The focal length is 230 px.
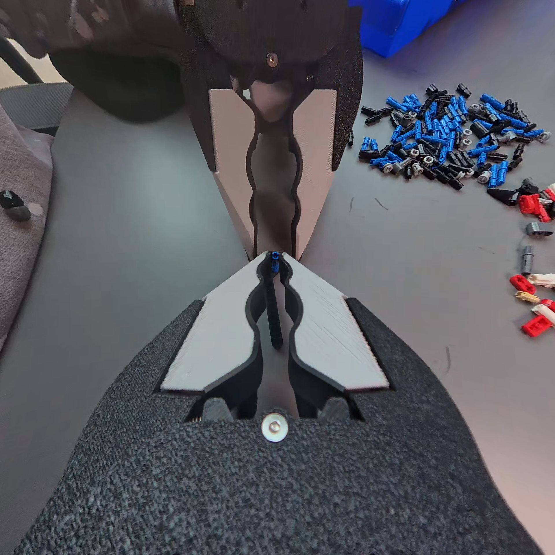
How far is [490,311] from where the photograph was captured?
0.16 m

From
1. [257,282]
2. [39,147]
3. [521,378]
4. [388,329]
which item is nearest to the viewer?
[388,329]

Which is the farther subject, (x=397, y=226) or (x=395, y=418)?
(x=397, y=226)

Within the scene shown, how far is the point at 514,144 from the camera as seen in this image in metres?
0.21

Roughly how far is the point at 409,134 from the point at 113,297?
11.25 inches

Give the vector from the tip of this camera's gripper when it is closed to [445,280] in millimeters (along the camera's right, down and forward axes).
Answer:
(123, 16, 18)

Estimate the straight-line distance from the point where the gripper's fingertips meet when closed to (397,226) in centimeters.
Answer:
10.6

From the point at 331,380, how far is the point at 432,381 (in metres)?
0.03

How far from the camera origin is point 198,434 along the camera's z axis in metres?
0.05

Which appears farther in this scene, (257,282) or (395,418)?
(257,282)

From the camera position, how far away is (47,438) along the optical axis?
0.14 meters

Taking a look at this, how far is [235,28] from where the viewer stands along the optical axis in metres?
0.11

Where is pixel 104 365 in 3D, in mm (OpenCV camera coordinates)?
(-116, 59, 156)

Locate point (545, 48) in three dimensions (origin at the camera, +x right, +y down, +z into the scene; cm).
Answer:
(29.6, -25.3, 25.7)

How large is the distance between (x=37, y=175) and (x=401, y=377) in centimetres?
28.9

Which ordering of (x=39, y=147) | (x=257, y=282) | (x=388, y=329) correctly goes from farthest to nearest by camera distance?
(x=39, y=147) > (x=257, y=282) > (x=388, y=329)

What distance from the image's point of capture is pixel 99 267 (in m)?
0.18

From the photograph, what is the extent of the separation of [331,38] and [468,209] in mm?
162

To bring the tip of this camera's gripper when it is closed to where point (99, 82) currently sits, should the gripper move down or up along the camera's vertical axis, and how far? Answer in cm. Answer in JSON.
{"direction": "up", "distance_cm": 17.9}

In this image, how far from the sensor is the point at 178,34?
0.658ft

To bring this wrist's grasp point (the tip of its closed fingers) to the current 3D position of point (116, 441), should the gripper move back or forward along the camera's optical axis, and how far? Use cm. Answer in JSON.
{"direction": "back", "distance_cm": 10.0}

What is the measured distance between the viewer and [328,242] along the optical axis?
0.18 m

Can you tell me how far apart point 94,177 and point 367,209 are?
9.55 inches

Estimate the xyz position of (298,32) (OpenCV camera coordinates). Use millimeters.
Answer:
(10, -120, 114)

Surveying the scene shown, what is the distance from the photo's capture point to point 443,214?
0.622 feet

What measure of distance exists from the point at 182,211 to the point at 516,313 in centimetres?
26.1
